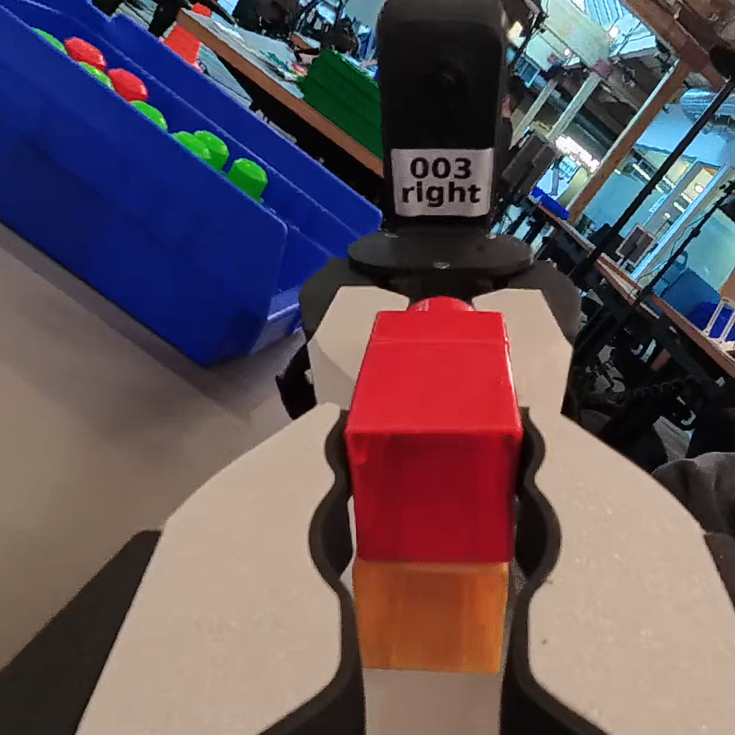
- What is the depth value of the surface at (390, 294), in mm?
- ~235 millimetres
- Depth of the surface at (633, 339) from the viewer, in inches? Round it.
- ~135 inches
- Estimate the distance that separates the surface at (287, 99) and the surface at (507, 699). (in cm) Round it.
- ~177 centimetres
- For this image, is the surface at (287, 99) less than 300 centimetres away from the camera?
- Yes
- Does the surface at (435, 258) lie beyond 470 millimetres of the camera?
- No
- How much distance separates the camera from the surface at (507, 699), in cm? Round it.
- ~7 centimetres
